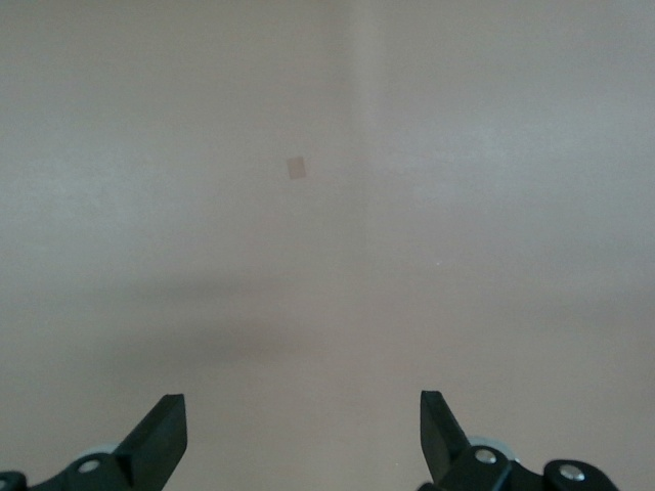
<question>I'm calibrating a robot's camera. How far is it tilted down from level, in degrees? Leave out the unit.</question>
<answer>84</answer>
